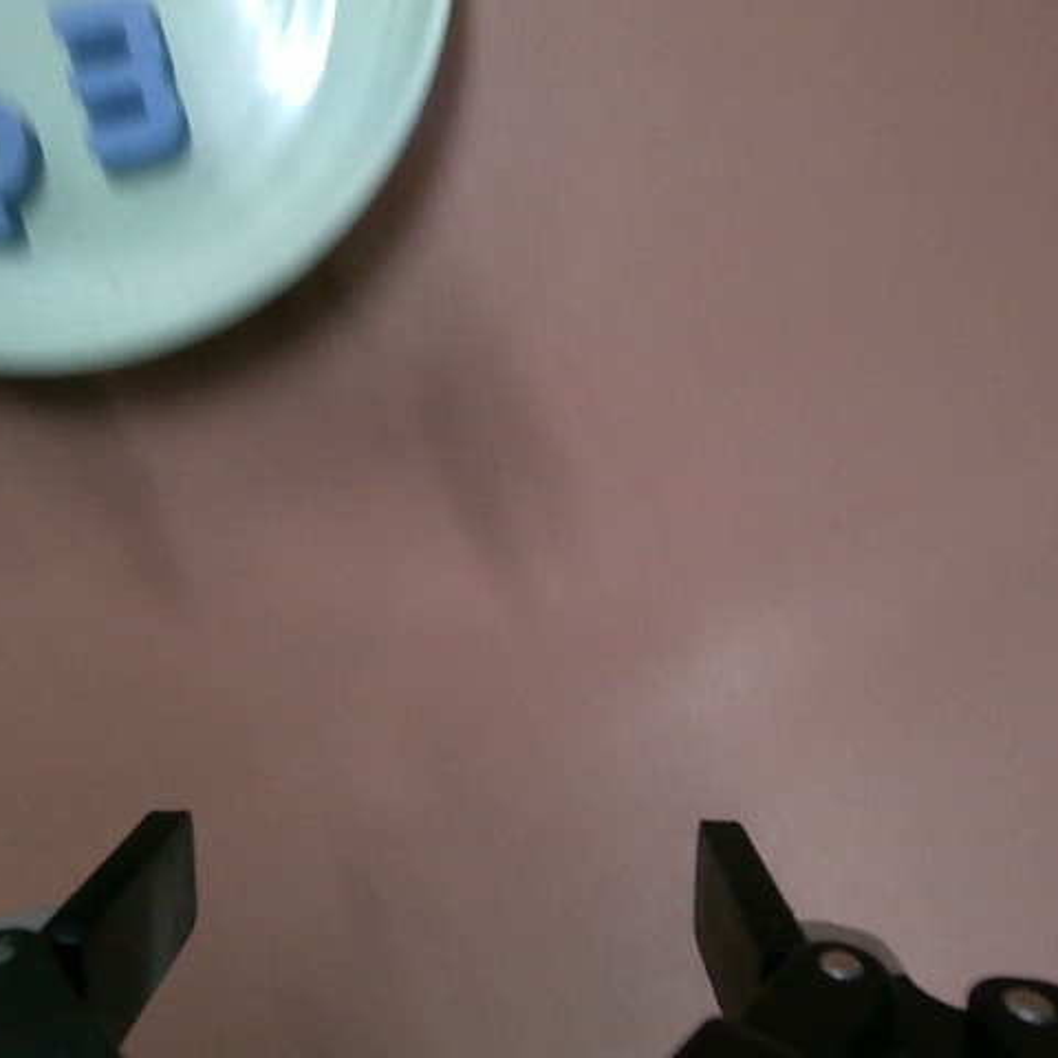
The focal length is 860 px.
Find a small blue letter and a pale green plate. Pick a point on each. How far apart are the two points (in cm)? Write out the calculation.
Small blue letter: pixel (124, 78), depth ≈ 20.2 cm
Pale green plate: pixel (300, 89), depth ≈ 21.2 cm
Gap across the image ≈ 4.0 cm
Depth gap = 21.2 - 20.2 = 1.0 cm
Straight-line distance = √(gap across the image² + depth gap²) = √(4.0² + 1.0²) = 4.1 cm
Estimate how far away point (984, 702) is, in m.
0.25
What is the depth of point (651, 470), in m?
0.23
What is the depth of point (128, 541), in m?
0.23
